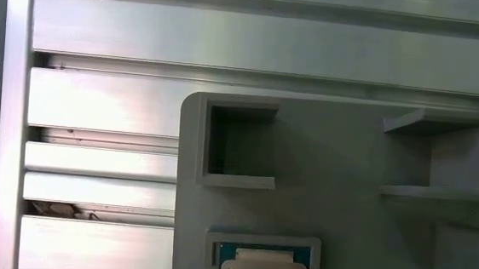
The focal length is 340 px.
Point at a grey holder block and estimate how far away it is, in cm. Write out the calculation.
Location: (458, 138)
Edges: (436, 197), (441, 111)
Size in pixels = √((441 − 436)² + (197 − 111)²) = 86 px
Real size ≈ 3.7 cm
Depth = focal length × real size / size in pixels = 340 × 3.7 / 86 = 14.6 cm
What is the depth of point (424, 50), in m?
0.184
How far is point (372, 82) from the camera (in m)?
0.184
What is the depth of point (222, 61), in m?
0.181
